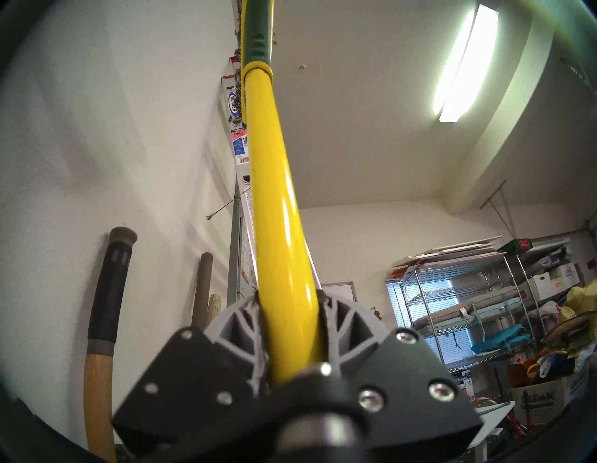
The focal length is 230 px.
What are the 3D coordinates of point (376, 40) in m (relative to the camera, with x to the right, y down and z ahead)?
(0.637, -1.511, 1.578)

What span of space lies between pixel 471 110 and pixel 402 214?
157.1 cm

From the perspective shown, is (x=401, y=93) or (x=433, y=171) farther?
(x=433, y=171)

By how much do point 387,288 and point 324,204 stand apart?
1428 mm

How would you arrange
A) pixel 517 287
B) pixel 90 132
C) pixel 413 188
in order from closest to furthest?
pixel 90 132, pixel 517 287, pixel 413 188

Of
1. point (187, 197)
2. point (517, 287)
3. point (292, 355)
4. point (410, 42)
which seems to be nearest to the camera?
point (292, 355)

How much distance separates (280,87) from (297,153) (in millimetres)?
744

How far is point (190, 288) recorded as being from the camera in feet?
1.890

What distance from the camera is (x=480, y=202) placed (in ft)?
9.976

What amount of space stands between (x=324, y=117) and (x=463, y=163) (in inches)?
81.41

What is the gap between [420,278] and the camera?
239.2 cm

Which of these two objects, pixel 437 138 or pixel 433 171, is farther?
pixel 433 171

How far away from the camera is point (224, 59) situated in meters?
1.092

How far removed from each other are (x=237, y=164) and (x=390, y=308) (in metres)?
2.491

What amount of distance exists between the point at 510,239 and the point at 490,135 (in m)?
1.558

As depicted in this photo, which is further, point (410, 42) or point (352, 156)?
point (352, 156)

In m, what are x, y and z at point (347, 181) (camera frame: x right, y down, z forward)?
(0.663, -0.639, 2.932)

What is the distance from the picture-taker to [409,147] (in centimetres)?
252.4

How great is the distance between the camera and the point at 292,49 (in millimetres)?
1617

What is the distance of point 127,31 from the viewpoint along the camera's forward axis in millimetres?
320

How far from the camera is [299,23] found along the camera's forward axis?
1454 mm

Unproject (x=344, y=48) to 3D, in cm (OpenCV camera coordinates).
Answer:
(37.7, -144.9, 162.7)

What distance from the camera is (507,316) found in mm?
2116
